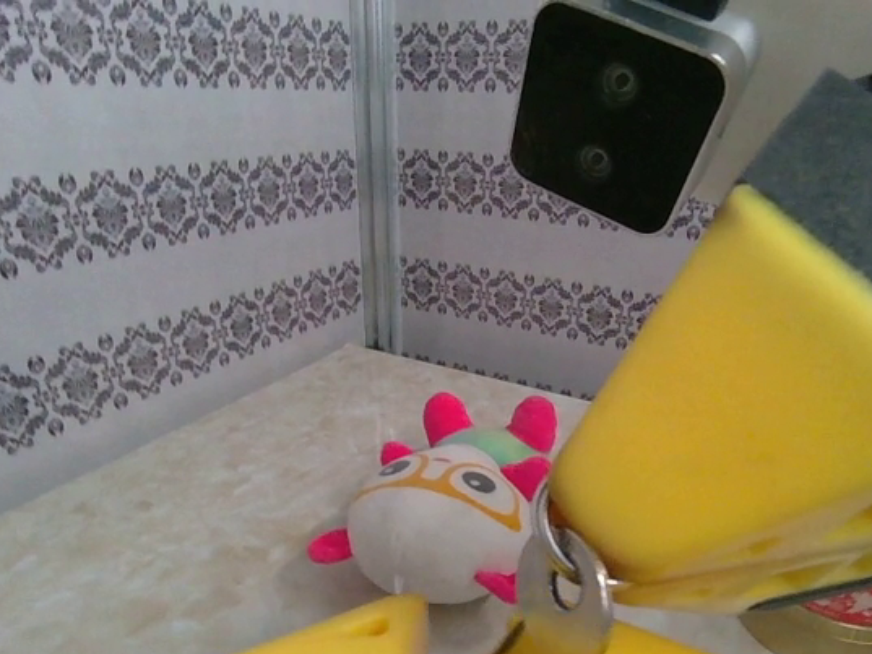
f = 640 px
Would the key at pixel x=557, y=636 need a longer hook than the plush toy at pixel x=439, y=526 to pull it in to the camera?
[A] no
[B] yes
Answer: [A]
In the OpenGL convention, where the camera looks down the negative z axis, which object has a z value nearer to zero, the plush toy at pixel x=439, y=526 or the key at pixel x=557, y=636?
[A] the plush toy
[B] the key
Answer: [B]
Would the round tin at pixel x=850, y=636 be in the half of this photo touching the neighbouring image if the neighbour went on the right?
[A] no
[B] yes
Answer: [B]
